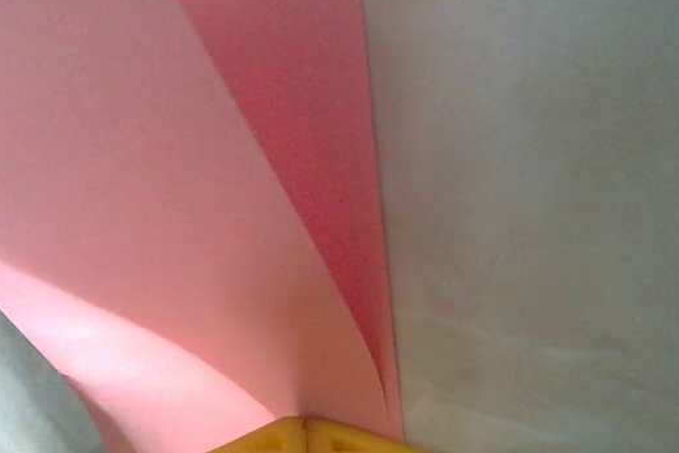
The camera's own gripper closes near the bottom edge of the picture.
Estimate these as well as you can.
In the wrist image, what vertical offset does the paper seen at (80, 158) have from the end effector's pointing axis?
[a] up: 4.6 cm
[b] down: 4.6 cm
a

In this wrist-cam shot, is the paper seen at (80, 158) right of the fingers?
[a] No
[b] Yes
a

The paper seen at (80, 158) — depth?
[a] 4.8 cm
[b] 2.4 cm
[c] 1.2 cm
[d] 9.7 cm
d

